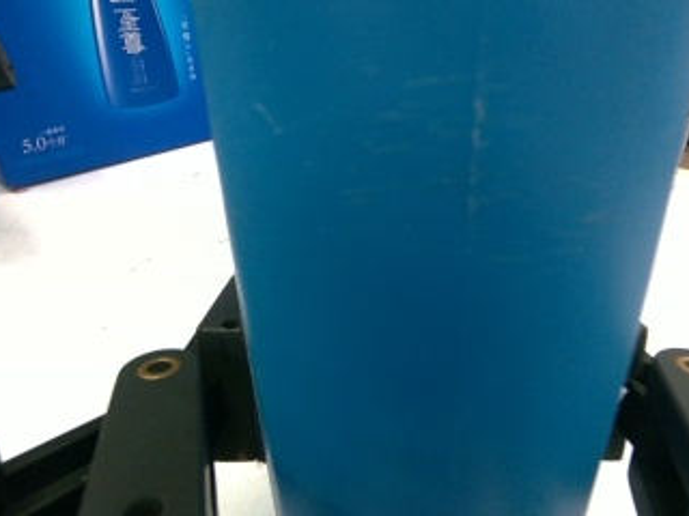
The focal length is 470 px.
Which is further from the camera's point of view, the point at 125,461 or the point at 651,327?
the point at 651,327

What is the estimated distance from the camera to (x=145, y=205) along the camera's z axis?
1.121 feet

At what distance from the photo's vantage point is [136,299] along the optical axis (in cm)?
23.6

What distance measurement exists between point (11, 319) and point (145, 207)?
131mm

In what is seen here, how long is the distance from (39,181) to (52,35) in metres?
0.11

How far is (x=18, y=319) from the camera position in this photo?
22.6 cm

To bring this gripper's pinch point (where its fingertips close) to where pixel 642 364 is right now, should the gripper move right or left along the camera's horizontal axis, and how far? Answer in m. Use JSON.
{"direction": "right", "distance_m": 0.037}

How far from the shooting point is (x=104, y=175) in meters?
0.41

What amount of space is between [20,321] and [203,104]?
11.89 inches

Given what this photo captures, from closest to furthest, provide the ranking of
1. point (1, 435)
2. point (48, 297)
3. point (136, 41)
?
point (1, 435) < point (48, 297) < point (136, 41)

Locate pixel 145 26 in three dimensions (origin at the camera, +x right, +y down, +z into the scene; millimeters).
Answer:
(-170, -198, 403)

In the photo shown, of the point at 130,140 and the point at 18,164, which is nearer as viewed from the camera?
the point at 18,164

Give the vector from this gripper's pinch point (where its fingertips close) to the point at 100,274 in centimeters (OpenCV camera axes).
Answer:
(-14.6, 0.2, 14.8)

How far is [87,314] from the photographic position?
227 mm

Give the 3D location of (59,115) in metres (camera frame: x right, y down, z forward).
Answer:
(-0.228, -0.115, 0.380)

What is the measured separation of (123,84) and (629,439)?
1.460ft

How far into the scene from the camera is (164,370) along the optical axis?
0.08 metres

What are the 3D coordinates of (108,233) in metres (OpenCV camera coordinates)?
(-0.151, -0.016, 0.304)

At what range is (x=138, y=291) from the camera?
0.801 ft

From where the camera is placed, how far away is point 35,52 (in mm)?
354

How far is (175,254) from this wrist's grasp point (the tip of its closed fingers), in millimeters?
198

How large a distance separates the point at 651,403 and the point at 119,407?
0.08m

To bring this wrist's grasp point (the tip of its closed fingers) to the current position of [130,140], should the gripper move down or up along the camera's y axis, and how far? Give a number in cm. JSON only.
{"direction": "up", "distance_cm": 11.3}

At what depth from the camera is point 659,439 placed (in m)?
0.07

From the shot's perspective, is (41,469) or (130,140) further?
(130,140)

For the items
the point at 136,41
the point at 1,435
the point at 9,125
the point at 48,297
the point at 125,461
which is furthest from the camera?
the point at 136,41

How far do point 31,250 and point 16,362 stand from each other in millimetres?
114
